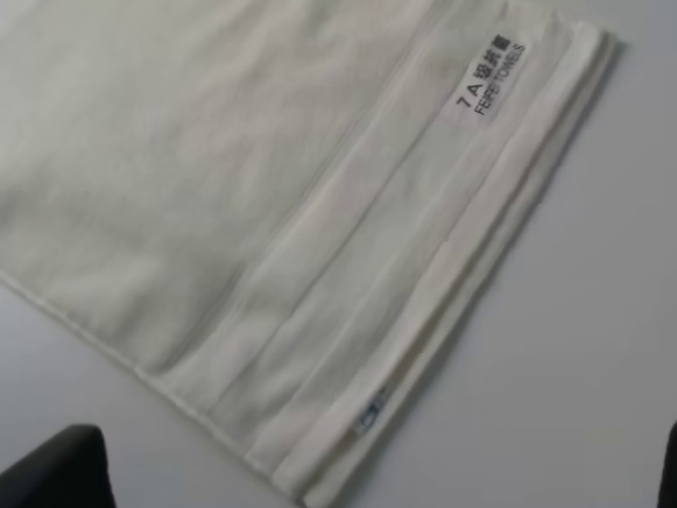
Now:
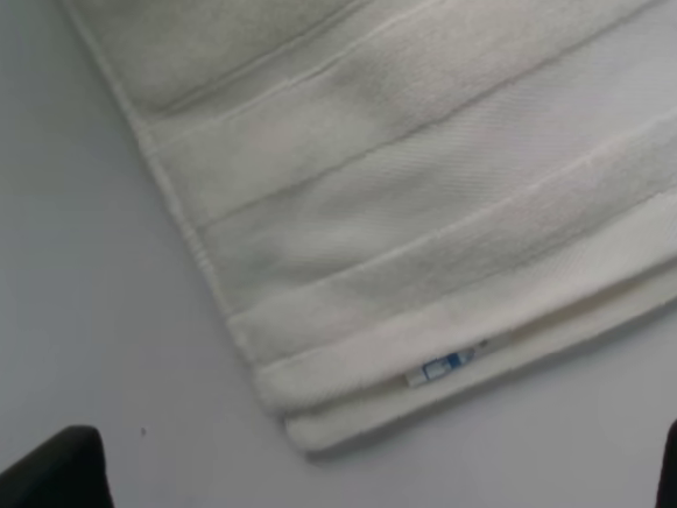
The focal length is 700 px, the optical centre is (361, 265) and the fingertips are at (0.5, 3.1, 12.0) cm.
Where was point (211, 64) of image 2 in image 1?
[182, 330]
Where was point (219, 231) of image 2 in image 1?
[219, 410]
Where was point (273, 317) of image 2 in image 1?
[268, 440]
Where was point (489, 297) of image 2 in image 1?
[374, 364]
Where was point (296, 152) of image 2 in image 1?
[244, 347]
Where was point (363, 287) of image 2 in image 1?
[308, 397]
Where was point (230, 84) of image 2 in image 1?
[196, 335]
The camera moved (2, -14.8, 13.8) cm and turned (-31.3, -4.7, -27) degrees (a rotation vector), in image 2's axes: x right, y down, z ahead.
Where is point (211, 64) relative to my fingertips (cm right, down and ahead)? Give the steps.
In image 1: (182, 330)
Lens distortion: small
With the camera's turn undone = (182, 330) rotated by (31.3, 4.7, 27) degrees = (308, -150)
Disparity in y = -150 − 64 = -214 px
Pixels from centre = -150 − 265 = -415 px
Depth = (focal length × move down − pixels from centre × move ahead) ÷ disparity = (700 × (-14.8) − (-415) × 13.8) ÷ (-214) = (-10360 − (-5727)) ÷ (-214) = -4633 ÷ (-214) = 21.6 cm
Right of the camera = (x − centre x) × depth ÷ focal length = (211 − 361) × 21.6 ÷ 700 = -4.6 cm
Down from the camera = (y − centre y) × depth ÷ focal length = (64 − 265) × 21.6 ÷ 700 = -6.2 cm
Offset = (right, down, depth) − fingertips = (-4.6, -6.2, 21.6) − (0.5, 3.1, 12.0) = (-5.1, -9.3, 9.6) cm
Between the fingers? no
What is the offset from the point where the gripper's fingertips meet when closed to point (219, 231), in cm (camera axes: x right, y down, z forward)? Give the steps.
In image 1: (219, 410)
Lens distortion: small
With the camera's turn undone = (219, 410) rotated by (31.3, 4.7, 27) degrees = (311, -42)
Disparity in y = -42 − 231 = -273 px
Pixels from centre = -42 − 265 = -307 px
Depth = (focal length × move down − pixels from centre × move ahead) ÷ disparity = (700 × (-14.8) − (-307) × 13.8) ÷ (-273) = (-10360 − (-4236.6)) ÷ (-273) = -6123.4 ÷ (-273) = 22.4 cm
Right of the camera = (x − centre x) × depth ÷ focal length = (219 − 361) × 22.4 ÷ 700 = -4.5 cm
Down from the camera = (y − centre y) × depth ÷ focal length = (231 − 265) × 22.4 ÷ 700 = -1.1 cm
Offset = (right, down, depth) − fingertips = (-4.5, -1.1, 22.4) − (0.5, 3.1, 12.0) = (-5.0, -4.2, 10.4) cm
Between the fingers? no
